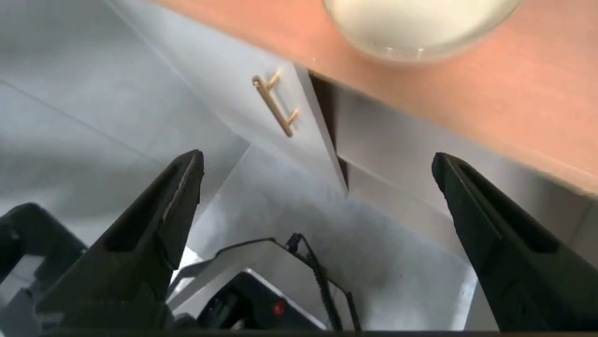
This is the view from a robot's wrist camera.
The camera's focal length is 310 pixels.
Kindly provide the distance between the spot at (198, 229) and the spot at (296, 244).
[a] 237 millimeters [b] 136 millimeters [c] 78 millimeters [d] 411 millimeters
[d]
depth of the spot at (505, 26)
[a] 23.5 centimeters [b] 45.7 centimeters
[a]
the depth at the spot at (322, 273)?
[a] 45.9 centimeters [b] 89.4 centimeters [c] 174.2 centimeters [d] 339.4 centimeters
[b]
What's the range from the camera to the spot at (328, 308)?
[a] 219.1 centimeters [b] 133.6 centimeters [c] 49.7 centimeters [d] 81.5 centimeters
[d]
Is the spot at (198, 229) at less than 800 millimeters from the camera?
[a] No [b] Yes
[a]
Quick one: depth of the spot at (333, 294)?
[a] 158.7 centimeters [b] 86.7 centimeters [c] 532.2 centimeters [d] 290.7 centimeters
[b]
